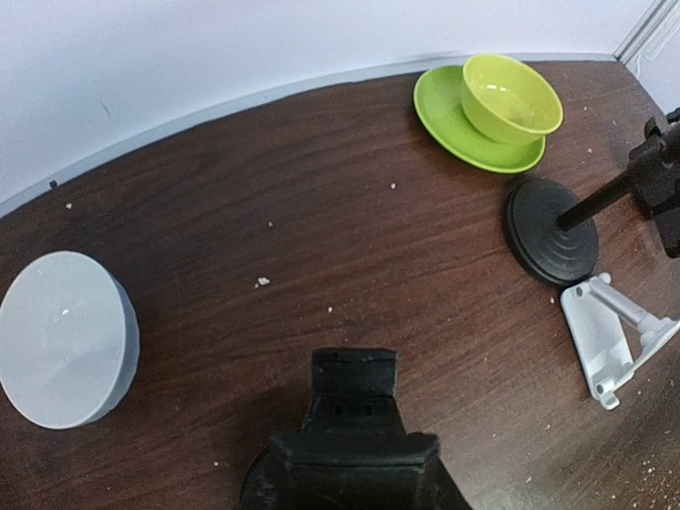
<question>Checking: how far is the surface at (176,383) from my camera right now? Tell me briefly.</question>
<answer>About 23.3 centimeters from the camera.</answer>
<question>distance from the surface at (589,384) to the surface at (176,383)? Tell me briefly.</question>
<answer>About 34.8 centimeters.</answer>
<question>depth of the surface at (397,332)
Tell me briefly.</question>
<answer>Close to 26.5 centimeters.</answer>
